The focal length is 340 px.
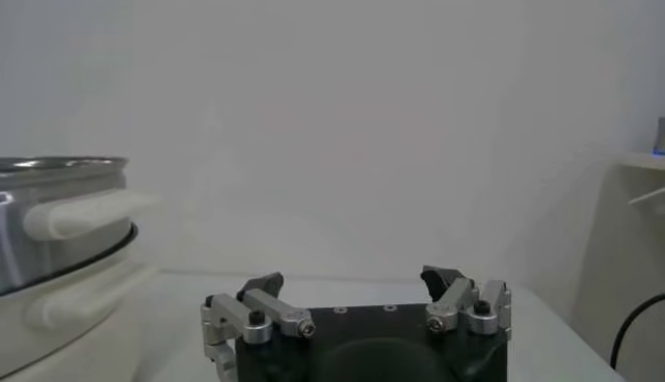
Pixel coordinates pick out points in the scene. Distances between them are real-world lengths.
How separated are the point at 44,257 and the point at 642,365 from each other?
29.90 inches

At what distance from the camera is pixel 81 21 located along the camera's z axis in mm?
548

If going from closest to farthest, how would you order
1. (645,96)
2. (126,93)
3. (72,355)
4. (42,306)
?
(42,306)
(72,355)
(645,96)
(126,93)

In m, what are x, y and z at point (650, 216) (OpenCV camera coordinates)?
(0.465, 0.028, 0.499)

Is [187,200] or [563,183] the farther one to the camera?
[187,200]

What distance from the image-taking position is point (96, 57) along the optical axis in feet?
1.82

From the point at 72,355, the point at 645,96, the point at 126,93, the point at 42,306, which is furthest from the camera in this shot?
the point at 126,93

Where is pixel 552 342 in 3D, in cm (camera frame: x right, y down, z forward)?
(26.0, 17.4, 40.6)

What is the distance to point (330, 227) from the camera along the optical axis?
22.63 inches

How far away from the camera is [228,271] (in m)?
0.61

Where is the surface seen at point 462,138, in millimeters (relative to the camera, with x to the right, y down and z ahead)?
(194, -89, 519)

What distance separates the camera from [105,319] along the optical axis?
289mm

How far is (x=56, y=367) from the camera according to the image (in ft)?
0.81

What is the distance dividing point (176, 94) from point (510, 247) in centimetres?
59.3

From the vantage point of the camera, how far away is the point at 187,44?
537 millimetres

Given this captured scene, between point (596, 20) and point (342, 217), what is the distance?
0.46 metres

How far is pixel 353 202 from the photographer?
1.840 feet

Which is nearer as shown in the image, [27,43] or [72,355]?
[72,355]

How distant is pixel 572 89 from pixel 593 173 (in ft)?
0.42

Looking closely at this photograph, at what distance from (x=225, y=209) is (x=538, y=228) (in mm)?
510

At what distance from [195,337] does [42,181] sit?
0.869ft

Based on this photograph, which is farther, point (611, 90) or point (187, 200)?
point (187, 200)

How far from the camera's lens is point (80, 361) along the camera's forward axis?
26.5cm
